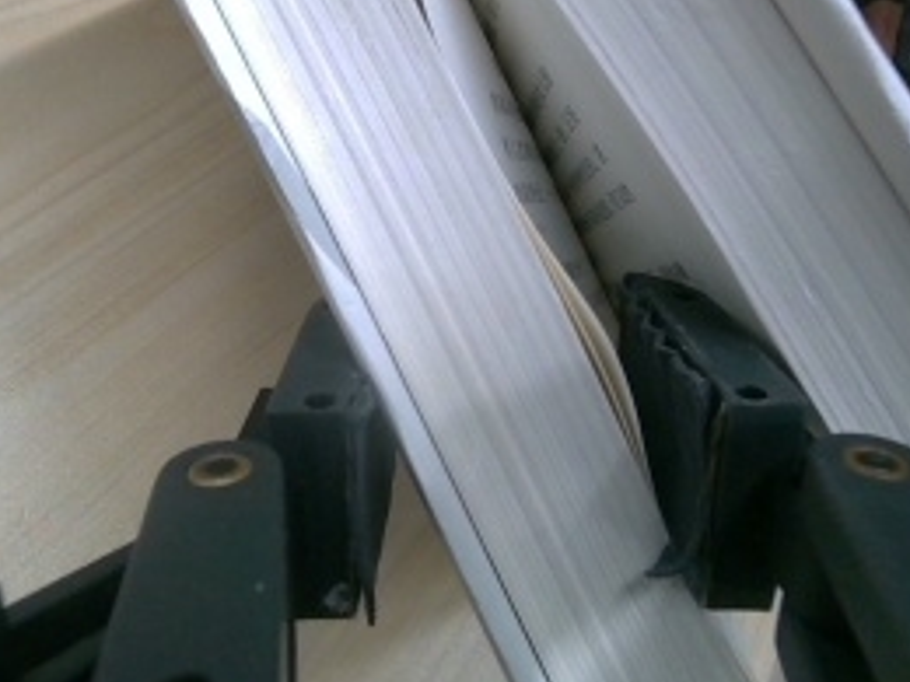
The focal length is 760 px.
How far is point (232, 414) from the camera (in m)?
0.174
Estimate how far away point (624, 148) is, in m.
0.103
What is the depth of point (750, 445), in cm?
7.6
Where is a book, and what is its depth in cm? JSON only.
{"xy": [754, 173], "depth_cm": 9.2}
